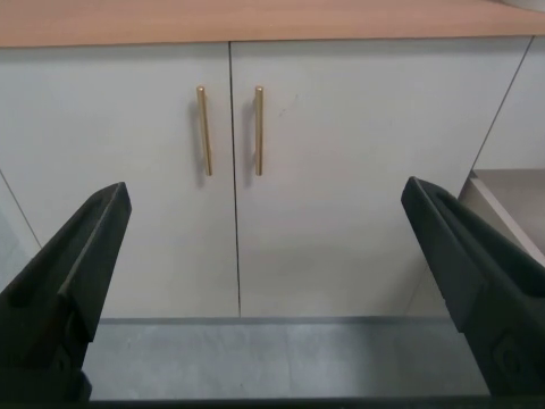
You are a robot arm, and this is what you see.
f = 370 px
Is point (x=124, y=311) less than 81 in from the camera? Yes
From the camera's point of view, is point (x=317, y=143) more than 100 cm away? No
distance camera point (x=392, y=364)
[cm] 99.4 cm
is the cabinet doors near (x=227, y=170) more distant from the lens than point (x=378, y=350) No
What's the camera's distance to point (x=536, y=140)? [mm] 654 mm
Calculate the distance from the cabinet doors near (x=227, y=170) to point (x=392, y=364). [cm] 71.7 cm
